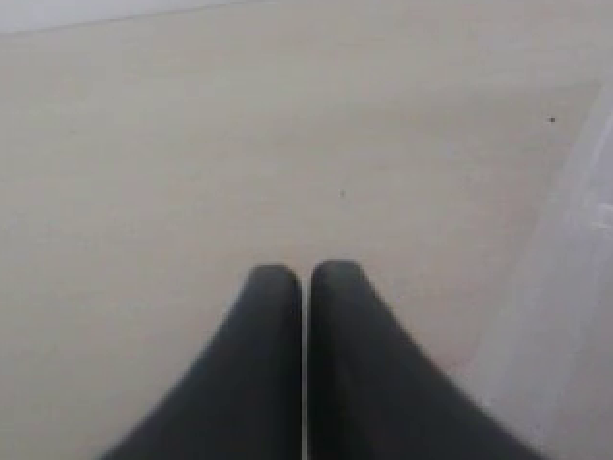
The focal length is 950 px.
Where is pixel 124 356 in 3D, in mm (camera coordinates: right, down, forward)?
(-71, 49, 382)

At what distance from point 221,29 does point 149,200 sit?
18.1 cm

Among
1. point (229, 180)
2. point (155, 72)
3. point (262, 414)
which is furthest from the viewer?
point (155, 72)

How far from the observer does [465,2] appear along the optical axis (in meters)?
0.57

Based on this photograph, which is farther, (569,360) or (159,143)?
(159,143)

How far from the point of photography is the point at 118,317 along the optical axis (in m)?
0.40

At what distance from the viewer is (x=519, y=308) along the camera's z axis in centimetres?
31.4

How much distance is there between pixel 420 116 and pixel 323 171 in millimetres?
61

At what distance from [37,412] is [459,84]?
26.5cm

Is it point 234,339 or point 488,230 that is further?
point 488,230

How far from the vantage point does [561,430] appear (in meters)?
0.33

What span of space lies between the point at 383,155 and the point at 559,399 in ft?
0.51

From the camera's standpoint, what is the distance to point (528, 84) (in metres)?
0.48

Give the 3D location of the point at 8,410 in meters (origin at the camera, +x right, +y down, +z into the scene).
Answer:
(-0.112, 0.067, 0.372)

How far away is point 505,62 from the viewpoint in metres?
0.51

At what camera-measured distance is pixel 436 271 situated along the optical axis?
15.33 inches

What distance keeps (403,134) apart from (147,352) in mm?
169

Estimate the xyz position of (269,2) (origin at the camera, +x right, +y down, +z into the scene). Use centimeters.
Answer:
(-2.5, -15.1, 62.2)

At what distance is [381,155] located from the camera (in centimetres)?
45.8

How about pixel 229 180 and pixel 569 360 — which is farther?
pixel 229 180

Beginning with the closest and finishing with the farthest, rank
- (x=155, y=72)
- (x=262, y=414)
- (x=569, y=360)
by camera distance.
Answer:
(x=262, y=414) < (x=569, y=360) < (x=155, y=72)

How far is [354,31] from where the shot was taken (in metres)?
0.57

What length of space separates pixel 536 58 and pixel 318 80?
0.12 m
